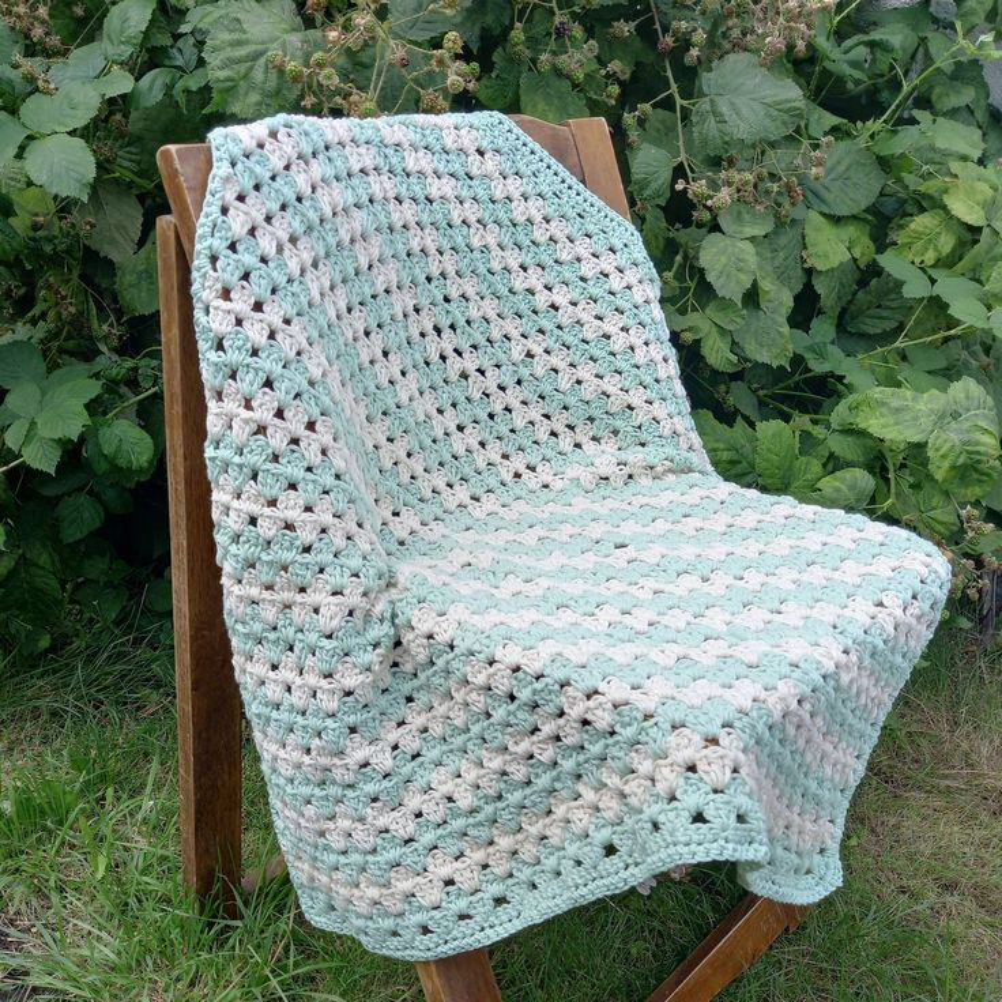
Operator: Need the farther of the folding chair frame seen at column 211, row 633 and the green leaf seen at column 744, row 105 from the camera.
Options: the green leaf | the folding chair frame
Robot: the green leaf
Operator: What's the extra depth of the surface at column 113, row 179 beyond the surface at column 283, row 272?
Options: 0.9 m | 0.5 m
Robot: 0.5 m
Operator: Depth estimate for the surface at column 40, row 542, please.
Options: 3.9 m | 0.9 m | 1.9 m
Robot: 1.9 m
